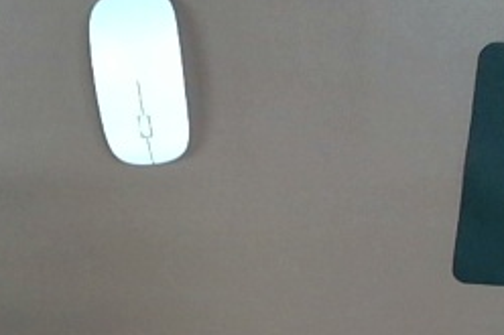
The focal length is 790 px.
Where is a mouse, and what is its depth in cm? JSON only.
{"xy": [135, 41], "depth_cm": 50.8}
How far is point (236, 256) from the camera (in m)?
0.56
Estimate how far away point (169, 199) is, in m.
0.55
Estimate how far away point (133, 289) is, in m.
0.57
